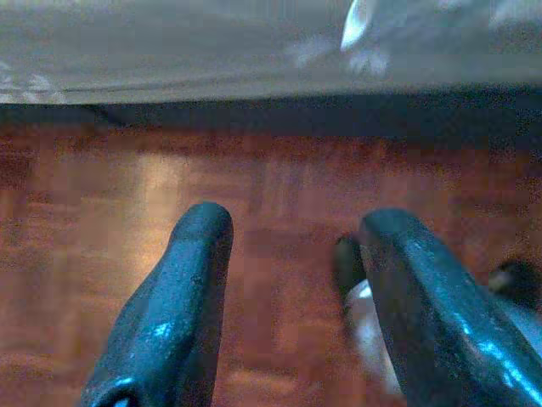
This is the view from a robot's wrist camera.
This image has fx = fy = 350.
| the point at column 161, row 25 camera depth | 13 inches |
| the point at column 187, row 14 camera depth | 12 inches |
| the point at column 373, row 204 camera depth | 26 inches |
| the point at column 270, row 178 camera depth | 28 inches |
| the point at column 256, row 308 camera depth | 27 inches |
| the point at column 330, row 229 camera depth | 27 inches |
